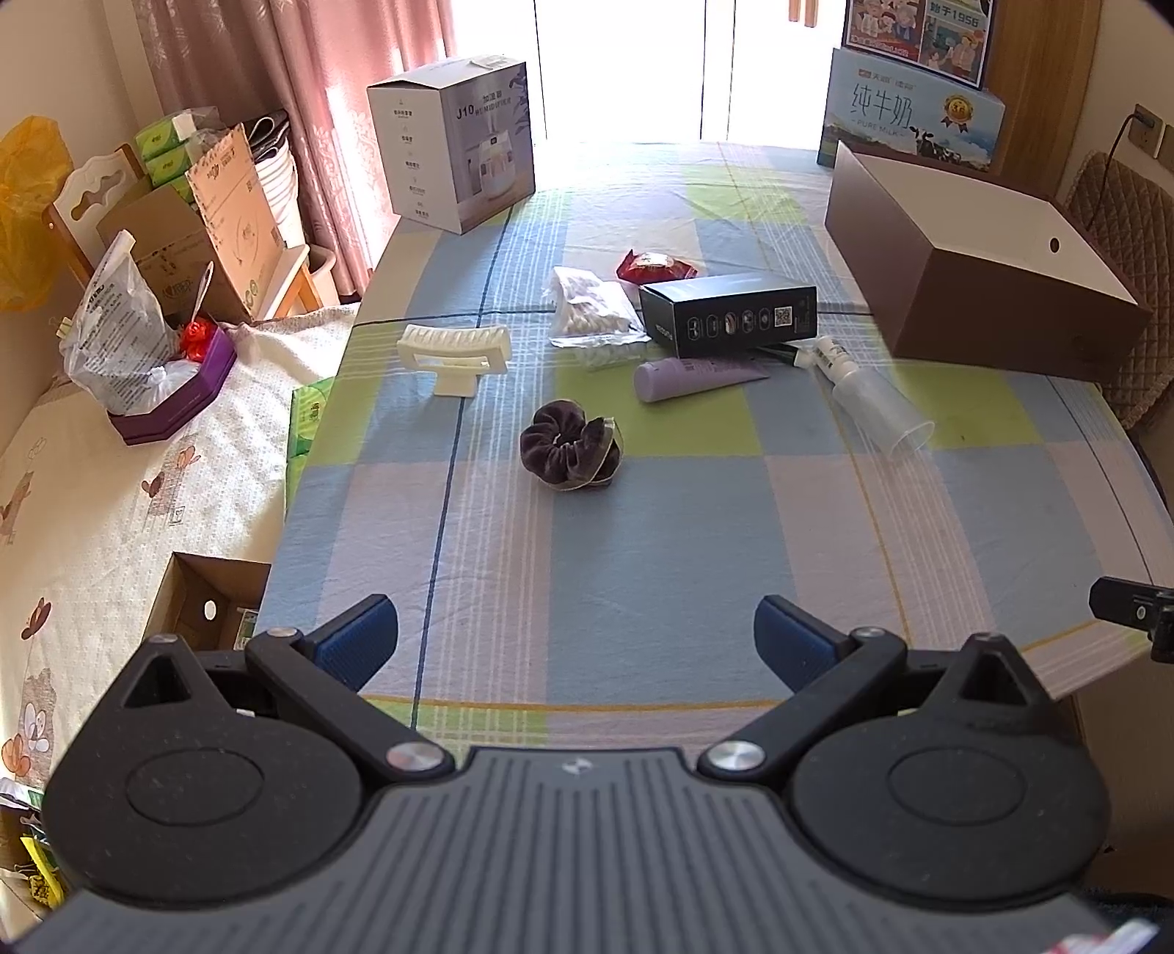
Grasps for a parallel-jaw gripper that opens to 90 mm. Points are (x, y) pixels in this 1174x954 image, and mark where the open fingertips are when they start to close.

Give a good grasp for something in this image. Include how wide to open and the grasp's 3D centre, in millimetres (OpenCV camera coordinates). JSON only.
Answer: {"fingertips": [[508, 465], [638, 454]], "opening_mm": 88, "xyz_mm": [-2, -5, 367]}

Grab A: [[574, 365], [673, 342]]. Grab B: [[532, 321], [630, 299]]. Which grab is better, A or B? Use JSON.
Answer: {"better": "B", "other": "finger_hits_object"}

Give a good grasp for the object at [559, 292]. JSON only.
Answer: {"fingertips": [[540, 334], [635, 315]]}

